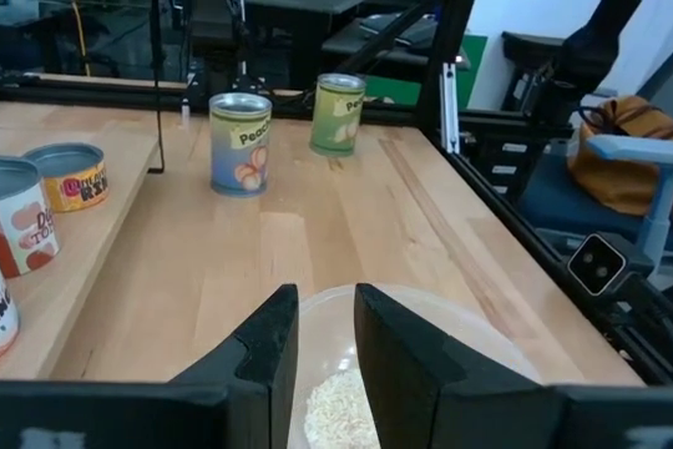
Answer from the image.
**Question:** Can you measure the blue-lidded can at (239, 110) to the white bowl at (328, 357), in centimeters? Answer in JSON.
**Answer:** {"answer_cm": 28.7}

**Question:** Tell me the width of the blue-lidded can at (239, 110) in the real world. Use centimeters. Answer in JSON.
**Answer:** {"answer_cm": 5.9}

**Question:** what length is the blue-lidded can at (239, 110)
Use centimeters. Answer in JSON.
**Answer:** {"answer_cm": 11.4}

